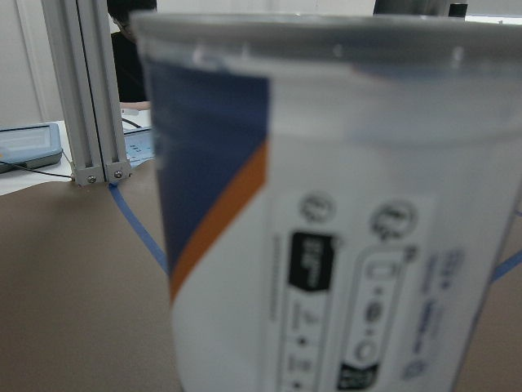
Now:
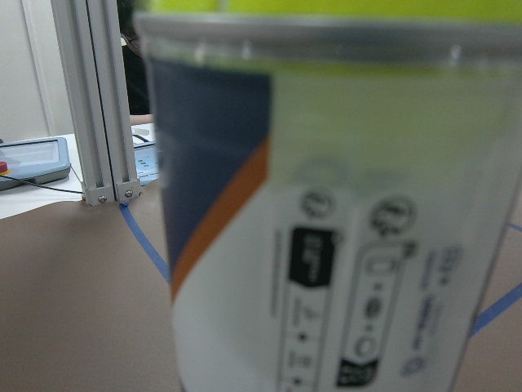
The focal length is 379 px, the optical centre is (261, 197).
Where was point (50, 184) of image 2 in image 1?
[42, 169]
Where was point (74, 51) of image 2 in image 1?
[61, 28]
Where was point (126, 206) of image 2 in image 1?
[115, 186]
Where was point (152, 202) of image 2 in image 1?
[143, 182]
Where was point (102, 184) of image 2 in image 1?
[91, 165]
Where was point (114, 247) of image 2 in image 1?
[103, 226]
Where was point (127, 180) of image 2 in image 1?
[117, 160]
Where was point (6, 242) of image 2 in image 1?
out of view
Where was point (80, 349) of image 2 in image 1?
[66, 321]
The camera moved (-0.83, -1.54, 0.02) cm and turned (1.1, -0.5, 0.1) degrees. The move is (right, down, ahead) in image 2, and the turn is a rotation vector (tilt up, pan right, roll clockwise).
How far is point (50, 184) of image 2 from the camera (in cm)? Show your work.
In image 1: (42, 169)
Lens distortion: small
With the camera's turn undone = (42, 169) rotated by (-1.1, 0.5, -0.1) degrees = (47, 177)
Parallax in y = 177 - 184 = -7 px, too small to triangulate
Depth by eye ~ 77.6 cm
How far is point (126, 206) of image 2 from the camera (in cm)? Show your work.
In image 1: (115, 186)
Lens distortion: small
With the camera's turn undone = (115, 186) rotated by (-1.1, 0.5, -0.1) degrees = (119, 194)
Parallax in y = 194 - 206 = -12 px
Pixels from centre = 194 - 197 = -3 px
Depth = (focal length * move down - pixels from centre * move ahead) / parallax = (379 * (-1.54) - (-3) * 0.02) / (-12) = (-583.66 - (-0.06)) / (-12) = -583.6 / (-12) = 48.6 cm
